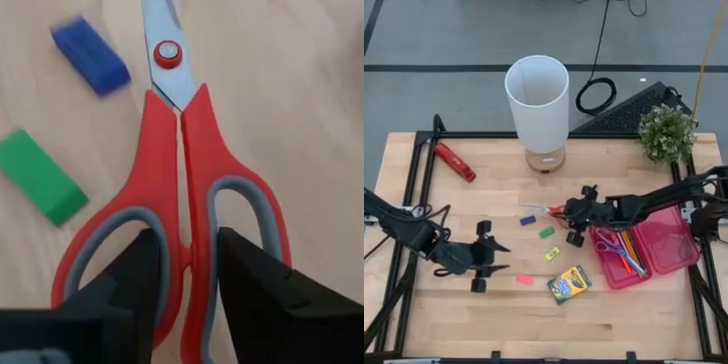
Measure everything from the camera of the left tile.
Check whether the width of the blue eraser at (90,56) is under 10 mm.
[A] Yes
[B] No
B
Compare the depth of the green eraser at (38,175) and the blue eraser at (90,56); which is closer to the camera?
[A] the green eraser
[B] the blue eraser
A
